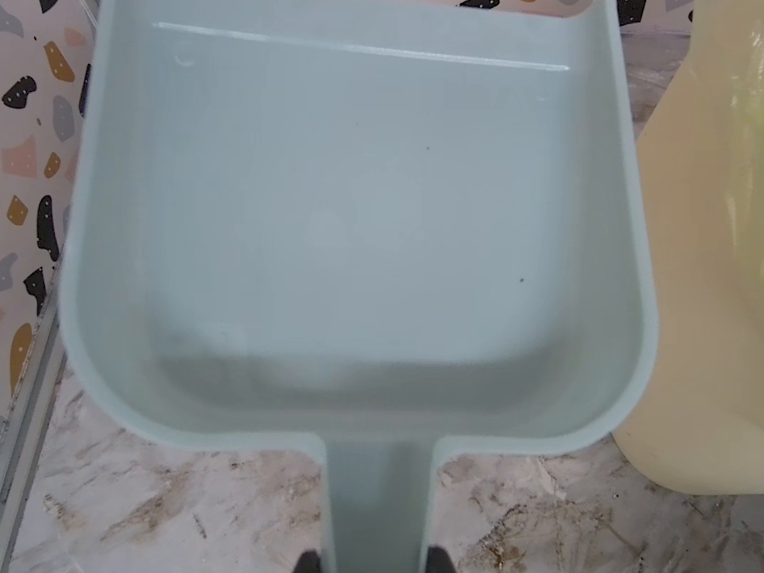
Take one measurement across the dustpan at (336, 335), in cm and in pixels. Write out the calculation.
Actual span ≈ 11.4 cm
Opposite edges: (59, 299), (648, 376)
Span in pixels = √((648 − 59)² + (376 − 299)²) = 594 px
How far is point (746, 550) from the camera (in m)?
0.318
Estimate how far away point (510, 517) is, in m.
0.328
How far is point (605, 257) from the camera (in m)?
0.114
